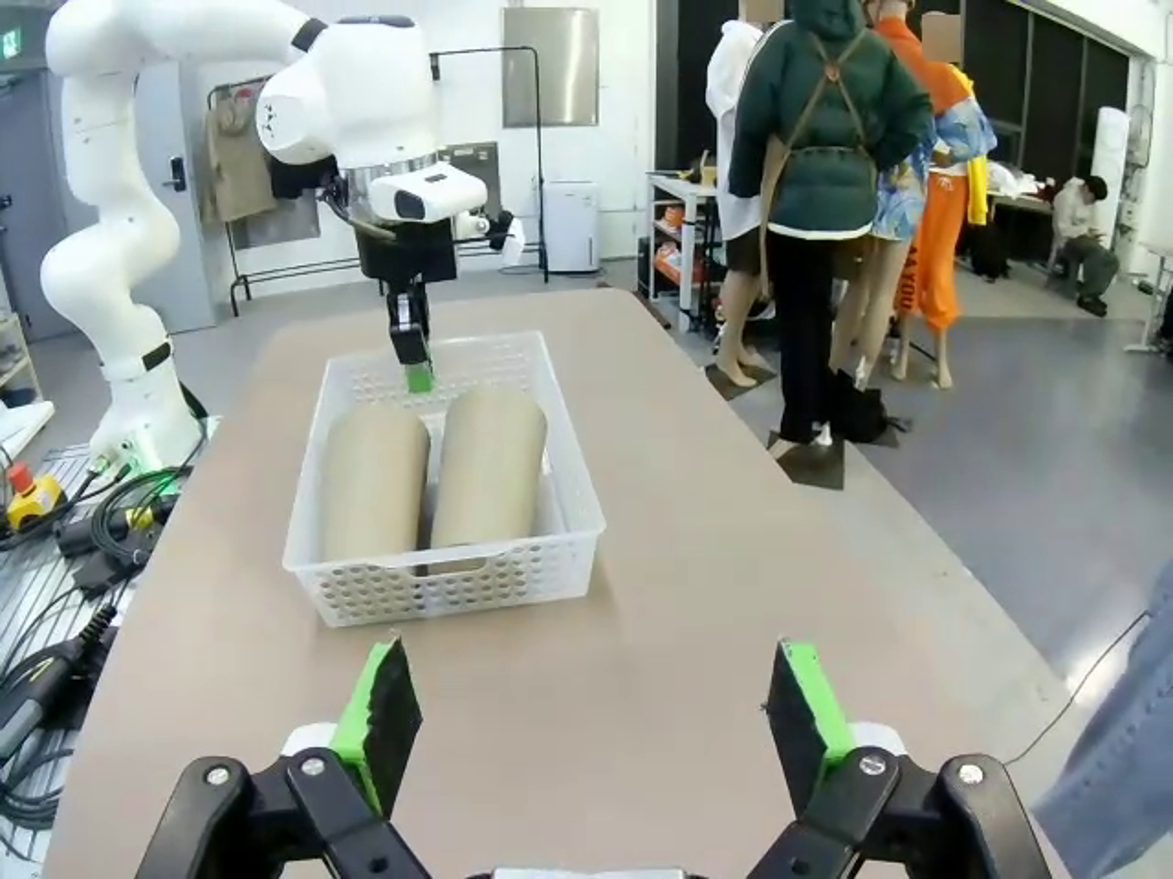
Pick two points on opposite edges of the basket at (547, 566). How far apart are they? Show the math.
True size ≈ 21.1 cm
Opposite edges: (296, 496), (583, 459)
Size in the image = √((583 - 296)² + (496 - 459)²) = 289 px
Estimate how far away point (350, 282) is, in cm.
389.5
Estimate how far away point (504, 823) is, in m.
0.324
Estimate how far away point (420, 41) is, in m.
0.446
